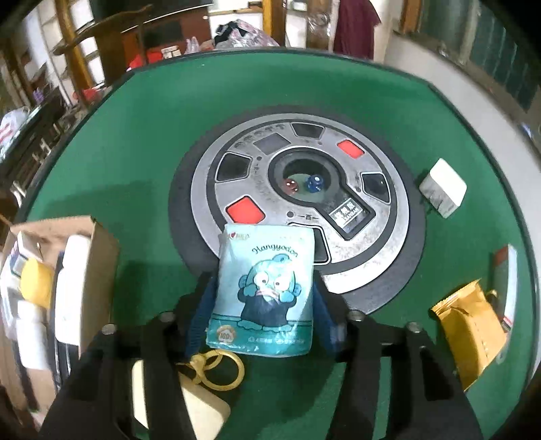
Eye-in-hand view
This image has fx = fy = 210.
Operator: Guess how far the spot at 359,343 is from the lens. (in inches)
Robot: Around 2.4 in
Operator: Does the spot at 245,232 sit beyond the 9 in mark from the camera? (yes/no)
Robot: No
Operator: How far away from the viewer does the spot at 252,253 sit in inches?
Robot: Around 4.7 in
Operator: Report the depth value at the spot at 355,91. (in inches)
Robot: Around 10.2 in
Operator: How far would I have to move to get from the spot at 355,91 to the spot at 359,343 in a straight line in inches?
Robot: Around 13.5 in
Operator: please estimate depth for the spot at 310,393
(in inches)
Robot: Around 3.7 in
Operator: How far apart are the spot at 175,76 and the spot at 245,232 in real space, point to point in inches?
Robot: Around 15.1 in
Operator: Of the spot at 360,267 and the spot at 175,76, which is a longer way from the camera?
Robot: The spot at 175,76
